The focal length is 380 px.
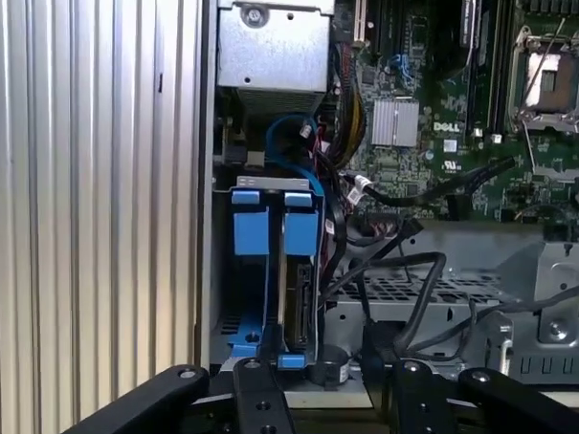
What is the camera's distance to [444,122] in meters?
0.369

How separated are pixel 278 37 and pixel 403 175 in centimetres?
20.6

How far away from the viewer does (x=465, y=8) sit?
0.290m

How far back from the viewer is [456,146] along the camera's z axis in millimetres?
372

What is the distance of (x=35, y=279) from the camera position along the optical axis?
14.88 inches

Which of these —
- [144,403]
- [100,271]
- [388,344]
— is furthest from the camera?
[100,271]

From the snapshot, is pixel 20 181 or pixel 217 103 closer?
pixel 217 103

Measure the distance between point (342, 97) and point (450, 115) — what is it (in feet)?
0.455

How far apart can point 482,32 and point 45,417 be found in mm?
574

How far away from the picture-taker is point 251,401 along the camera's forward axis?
0.300 ft

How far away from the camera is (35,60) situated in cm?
36.1

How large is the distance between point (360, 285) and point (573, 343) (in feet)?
0.629

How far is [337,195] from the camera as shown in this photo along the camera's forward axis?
293mm

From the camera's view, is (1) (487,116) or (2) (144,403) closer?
(2) (144,403)

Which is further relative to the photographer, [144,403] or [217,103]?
[217,103]

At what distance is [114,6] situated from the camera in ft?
1.193

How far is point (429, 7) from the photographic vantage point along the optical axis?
357 mm

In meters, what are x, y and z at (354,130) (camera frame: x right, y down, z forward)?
(0.051, -0.067, 0.295)

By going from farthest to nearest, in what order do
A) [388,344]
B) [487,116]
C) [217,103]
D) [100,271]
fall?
[100,271]
[487,116]
[217,103]
[388,344]

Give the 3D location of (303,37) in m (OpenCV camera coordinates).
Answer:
(0.008, -0.102, 0.215)

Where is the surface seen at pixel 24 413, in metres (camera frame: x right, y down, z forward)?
(-0.273, 0.202, 0.384)

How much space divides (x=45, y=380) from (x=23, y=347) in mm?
41

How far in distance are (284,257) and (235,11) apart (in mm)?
146
